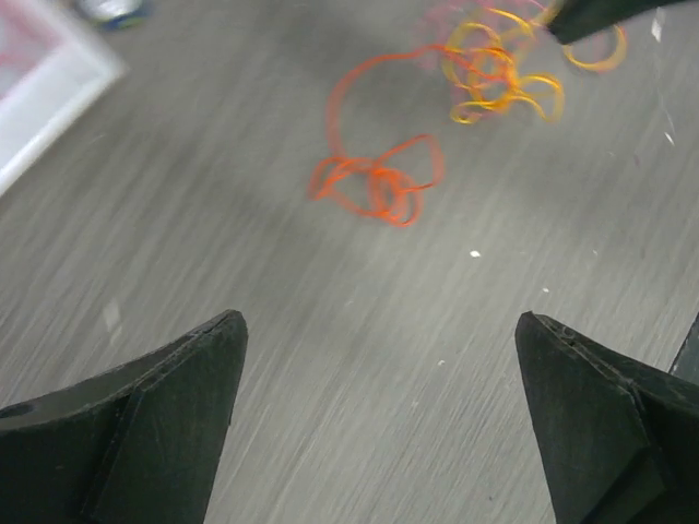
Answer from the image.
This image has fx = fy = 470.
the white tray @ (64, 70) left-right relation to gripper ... left
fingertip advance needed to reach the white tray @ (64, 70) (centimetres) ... 15.2
